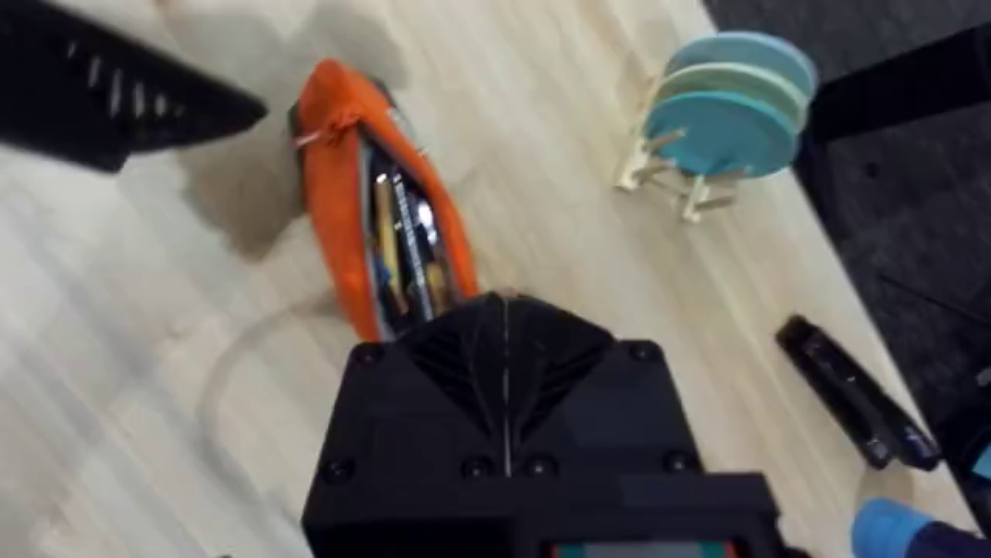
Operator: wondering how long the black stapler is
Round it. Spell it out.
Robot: Seventeen centimetres
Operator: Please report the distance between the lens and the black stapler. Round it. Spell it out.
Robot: Fifty-two centimetres
